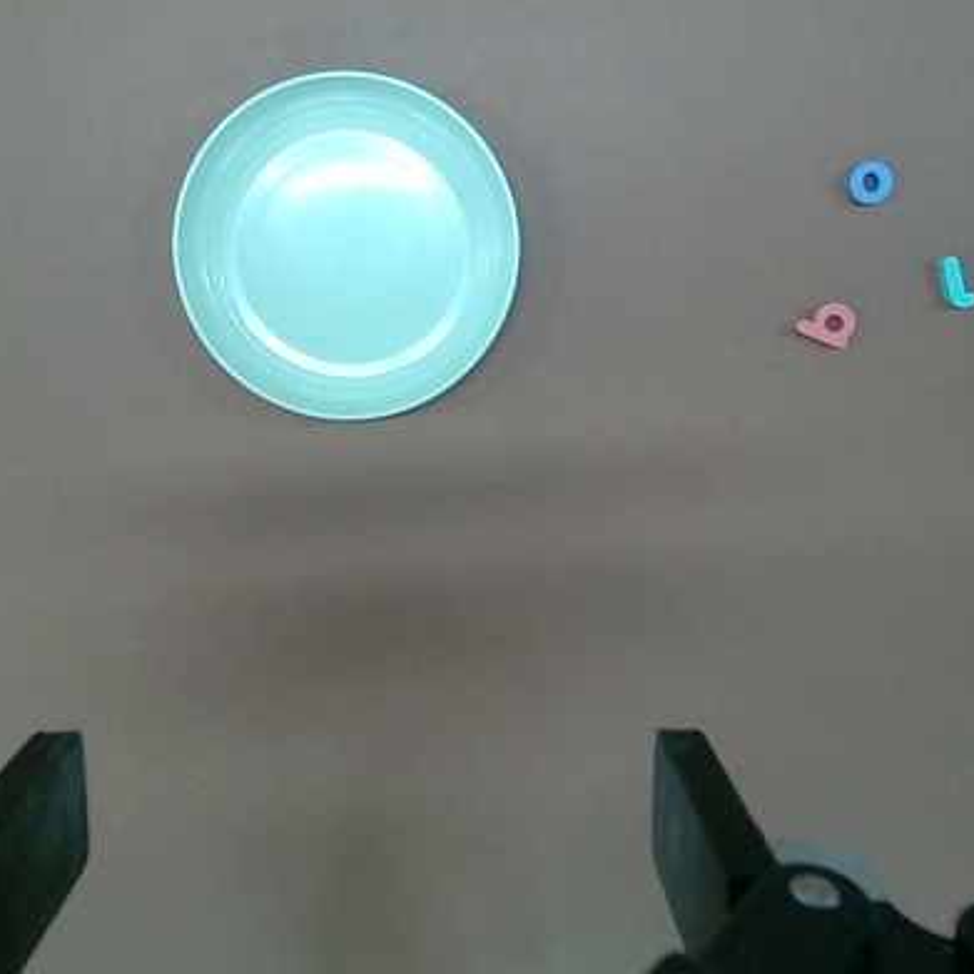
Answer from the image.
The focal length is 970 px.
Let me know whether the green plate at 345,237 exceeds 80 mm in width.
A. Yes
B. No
A
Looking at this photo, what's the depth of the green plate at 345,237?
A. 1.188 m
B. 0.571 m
B
